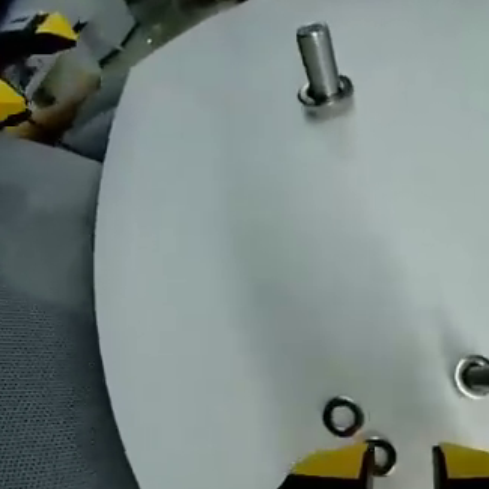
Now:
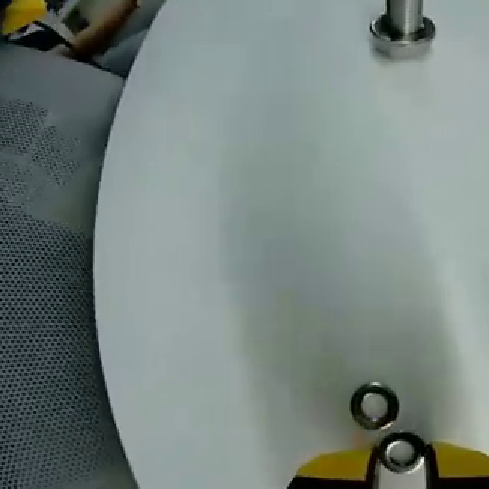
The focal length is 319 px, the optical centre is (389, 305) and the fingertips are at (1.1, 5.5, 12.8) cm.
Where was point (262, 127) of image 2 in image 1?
[221, 194]
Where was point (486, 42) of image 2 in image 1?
[404, 85]
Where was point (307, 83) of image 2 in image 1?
[253, 153]
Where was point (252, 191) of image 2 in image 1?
[220, 248]
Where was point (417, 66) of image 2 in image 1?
[345, 121]
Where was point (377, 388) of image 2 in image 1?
[344, 401]
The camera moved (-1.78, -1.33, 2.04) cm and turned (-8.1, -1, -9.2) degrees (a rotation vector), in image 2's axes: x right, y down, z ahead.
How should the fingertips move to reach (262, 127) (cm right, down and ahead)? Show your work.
Same point in image 1: (221, 194)
Lens distortion: too large to triangulate
Estimated depth ~ 13.8 cm
Right of the camera ~ -6.7 cm
Down from the camera ~ -9.4 cm
Offset = (right, down, depth) - fingertips = (-6.7, -9.4, 13.8) - (1.1, 5.5, 12.8) = (-7.8, -14.9, 1.0) cm
Between the fingers? no
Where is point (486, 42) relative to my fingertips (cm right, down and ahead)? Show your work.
Same point in image 1: (404, 85)
Lens distortion: too large to triangulate
Estimated depth ~ 14.2 cm
Right of the camera ~ 6.1 cm
Down from the camera ~ -16.5 cm
Offset = (right, down, depth) - fingertips = (6.1, -16.5, 14.2) - (1.1, 5.5, 12.8) = (5.0, -22.0, 1.4) cm
Between the fingers? no
